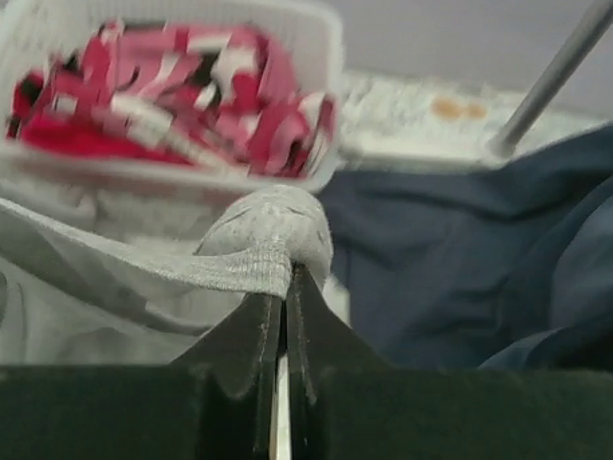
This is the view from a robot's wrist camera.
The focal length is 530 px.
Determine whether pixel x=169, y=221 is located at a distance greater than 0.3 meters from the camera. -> Yes
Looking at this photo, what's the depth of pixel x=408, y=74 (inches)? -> Close to 29.2 inches.
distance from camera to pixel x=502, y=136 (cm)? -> Roughly 59.8 centimeters.
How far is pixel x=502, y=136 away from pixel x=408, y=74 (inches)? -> I get 7.8 inches.
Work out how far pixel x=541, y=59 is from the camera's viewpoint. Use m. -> Estimated at 0.702 meters.
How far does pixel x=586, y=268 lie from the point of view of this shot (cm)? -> I'd say 33.9 centimeters.
